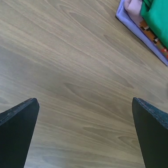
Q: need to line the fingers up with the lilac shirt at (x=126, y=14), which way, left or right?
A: Right.
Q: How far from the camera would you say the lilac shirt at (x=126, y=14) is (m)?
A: Approximately 0.432 metres.
